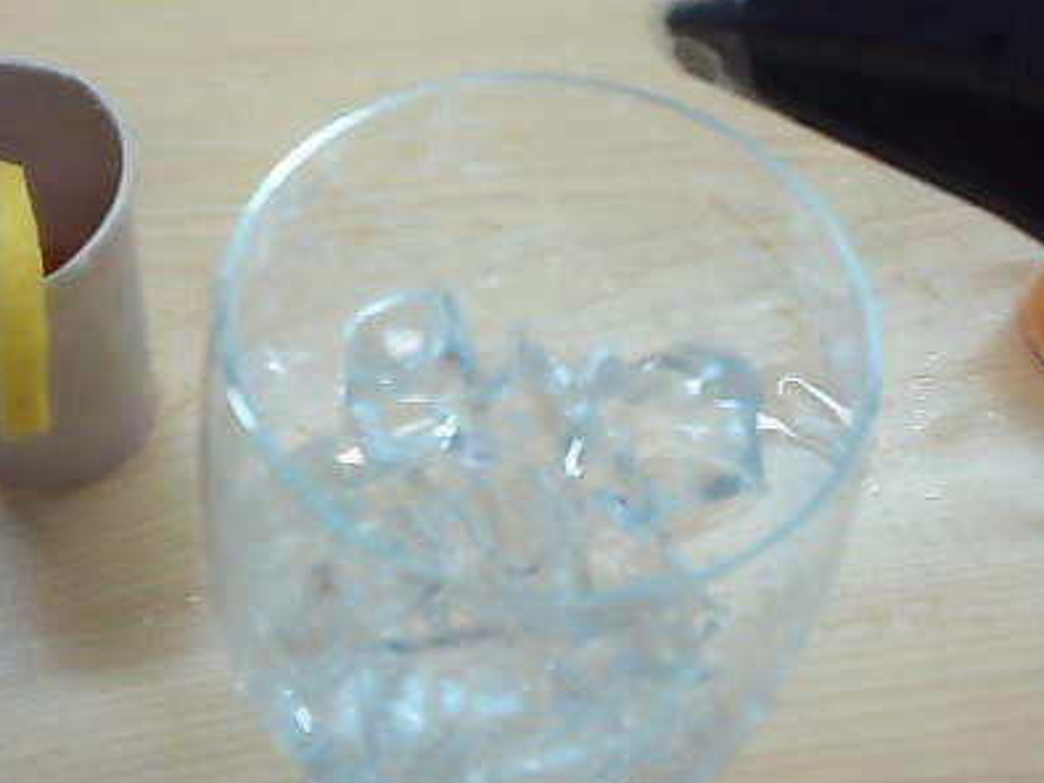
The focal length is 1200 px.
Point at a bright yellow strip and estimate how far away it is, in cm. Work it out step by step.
Location: (11, 268)
Endpoints: (2, 159), (23, 438)
Apparent size = sqrt((23 - 2)**2 + (438 - 159)**2) = 280 px
Real size ~ 5.5 cm
Depth = focal length * real size / apparent size = 1200 * 5.5 / 280 = 23.6 cm
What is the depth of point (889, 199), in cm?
40.2
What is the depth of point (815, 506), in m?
0.331
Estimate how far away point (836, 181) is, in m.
0.406
